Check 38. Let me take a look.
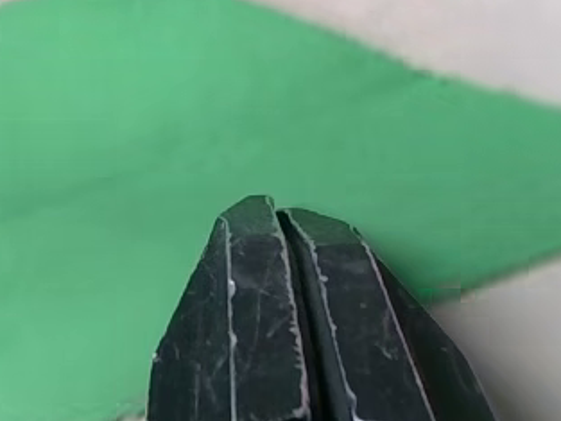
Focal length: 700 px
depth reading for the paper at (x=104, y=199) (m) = 0.11
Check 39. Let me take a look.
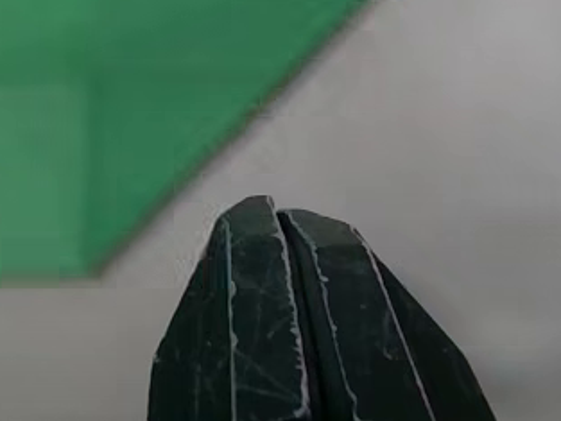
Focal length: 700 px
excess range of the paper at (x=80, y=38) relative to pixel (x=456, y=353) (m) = 0.06
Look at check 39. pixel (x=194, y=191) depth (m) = 0.12
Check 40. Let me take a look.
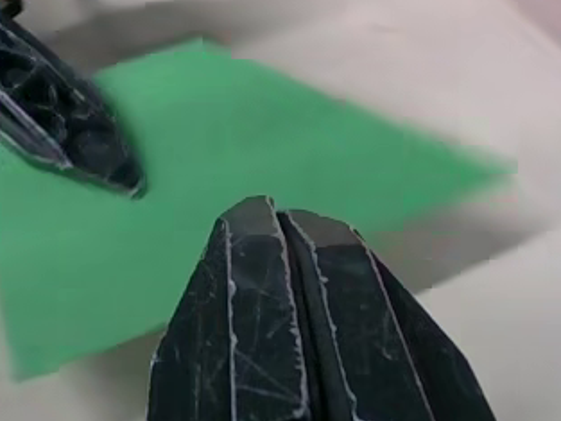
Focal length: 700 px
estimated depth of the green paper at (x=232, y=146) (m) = 0.18
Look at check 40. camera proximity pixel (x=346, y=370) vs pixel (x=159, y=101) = pixel (x=346, y=370)
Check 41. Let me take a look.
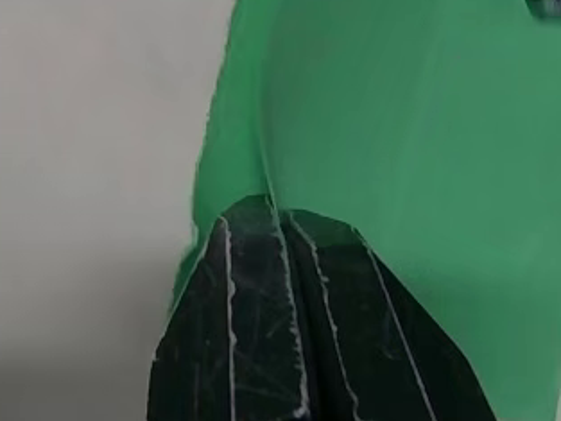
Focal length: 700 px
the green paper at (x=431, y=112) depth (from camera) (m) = 0.12
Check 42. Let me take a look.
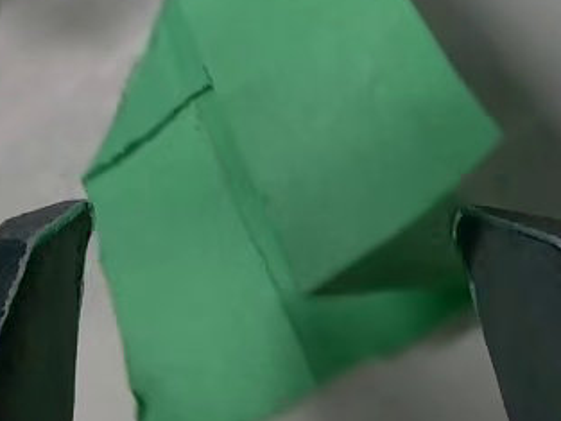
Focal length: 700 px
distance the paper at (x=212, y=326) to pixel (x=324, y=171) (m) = 0.05
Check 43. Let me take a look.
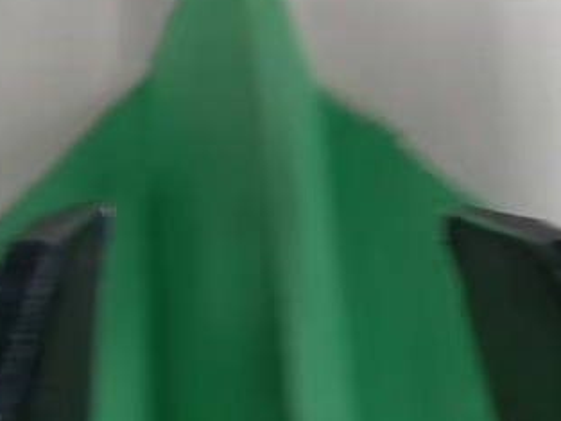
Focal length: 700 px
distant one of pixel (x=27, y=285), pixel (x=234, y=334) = pixel (x=234, y=334)
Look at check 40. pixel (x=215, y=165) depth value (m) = 0.18
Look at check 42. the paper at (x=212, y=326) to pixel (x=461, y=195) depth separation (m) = 0.04
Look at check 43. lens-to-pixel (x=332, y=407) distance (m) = 0.13
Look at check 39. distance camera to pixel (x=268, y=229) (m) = 0.08
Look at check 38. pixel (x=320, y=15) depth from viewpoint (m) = 0.12
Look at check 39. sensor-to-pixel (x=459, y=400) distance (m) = 0.07
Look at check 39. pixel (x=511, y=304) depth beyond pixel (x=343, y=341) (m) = 0.05
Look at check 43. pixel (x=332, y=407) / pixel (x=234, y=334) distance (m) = 0.02
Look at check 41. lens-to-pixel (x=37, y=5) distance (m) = 0.10
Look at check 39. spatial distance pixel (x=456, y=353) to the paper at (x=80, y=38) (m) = 0.09
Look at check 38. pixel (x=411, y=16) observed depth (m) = 0.12
